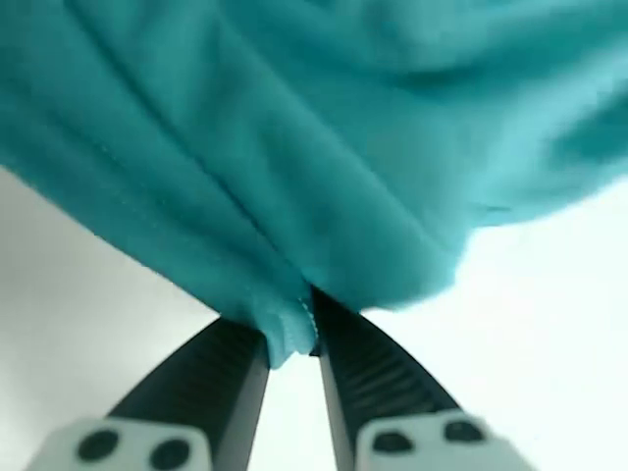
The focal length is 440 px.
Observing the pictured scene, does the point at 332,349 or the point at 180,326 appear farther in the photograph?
the point at 180,326

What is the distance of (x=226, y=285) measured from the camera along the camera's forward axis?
0.124 metres

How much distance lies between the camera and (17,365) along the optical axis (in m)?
0.148

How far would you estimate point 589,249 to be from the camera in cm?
11.9

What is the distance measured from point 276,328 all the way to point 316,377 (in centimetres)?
3.2

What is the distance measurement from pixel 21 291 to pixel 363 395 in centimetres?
11.0

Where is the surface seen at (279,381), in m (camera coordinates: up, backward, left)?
(-0.048, -0.145, 0.015)

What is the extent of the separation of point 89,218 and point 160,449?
7.2 cm

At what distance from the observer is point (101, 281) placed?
0.129 m

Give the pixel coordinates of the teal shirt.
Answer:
[294,147]

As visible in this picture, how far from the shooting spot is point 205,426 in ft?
0.261

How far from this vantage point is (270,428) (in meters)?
0.155

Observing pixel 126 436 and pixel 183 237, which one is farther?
pixel 183 237

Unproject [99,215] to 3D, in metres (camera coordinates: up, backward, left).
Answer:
(0.006, -0.119, 0.060)

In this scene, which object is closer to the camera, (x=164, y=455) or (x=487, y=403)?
(x=164, y=455)

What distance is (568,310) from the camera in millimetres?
127

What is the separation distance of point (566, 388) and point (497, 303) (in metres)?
0.042

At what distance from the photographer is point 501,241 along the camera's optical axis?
118 millimetres
